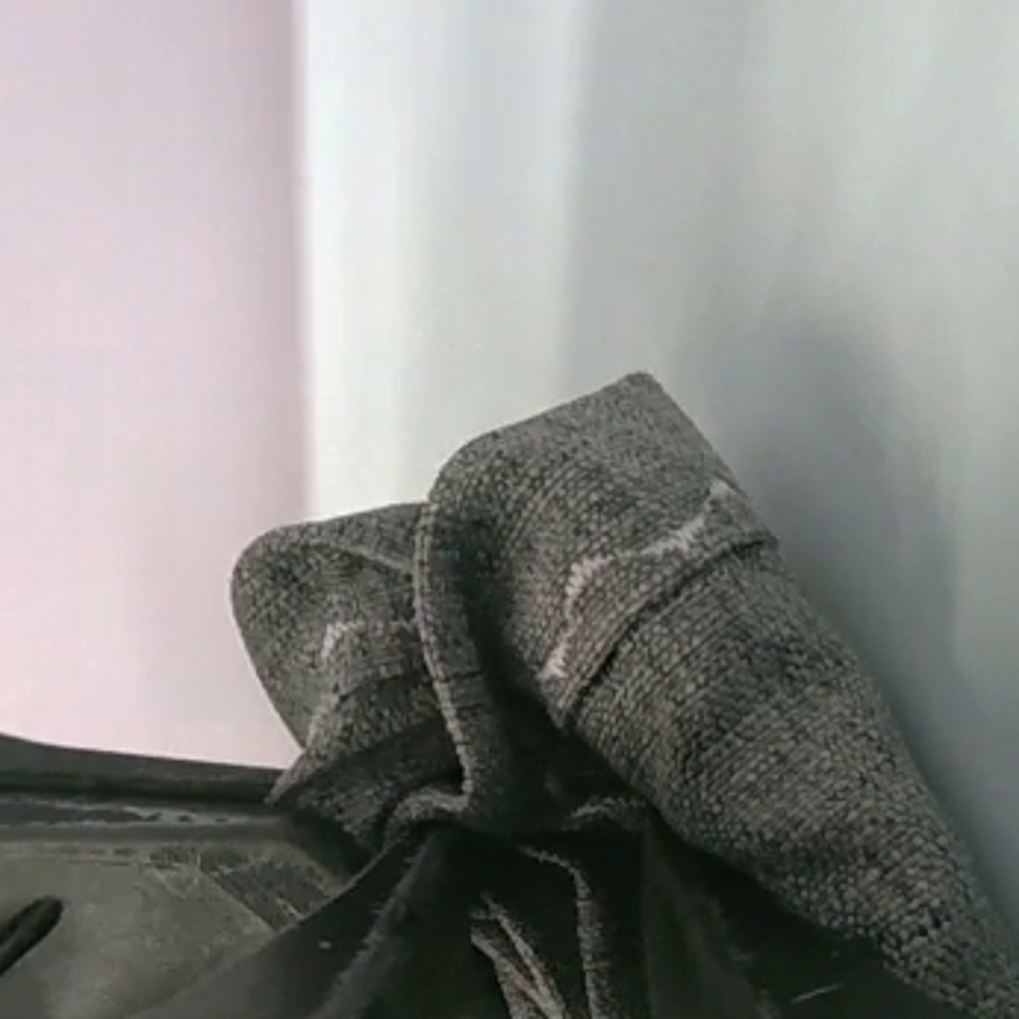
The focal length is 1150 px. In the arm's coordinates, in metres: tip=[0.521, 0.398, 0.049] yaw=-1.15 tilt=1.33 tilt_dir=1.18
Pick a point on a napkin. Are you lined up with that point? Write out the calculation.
Napkin: at (640, 649)
Spot straight below the gripper: (576, 795)
Offset right in the picture ≈ 0.024 m
Offset up in the picture ≈ 0.021 m
Picture right, in the arm's axes = (cos(yaw), sin(yaw)) = (cos(-1.15), sin(-1.15)) = (0.408, -0.913)
Picture up, in the arm's axes = (-sin(yaw), cos(yaw)) = (0.913, 0.408)
Move = offset right × picture right + offset up × picture up = 0.024 × (0.408, -0.913) + 0.021 × (0.913, 0.408) = (0.029, -0.013) m
Goal = tip + move = (0.521, 0.398) + (0.029, -0.013) = (0.550, 0.385) m
Length of the move = √(0.029² + (-0.013)²) = 0.032 m
Lined up (within 0.02 m)? 0.032 ≥ 0.02, so no
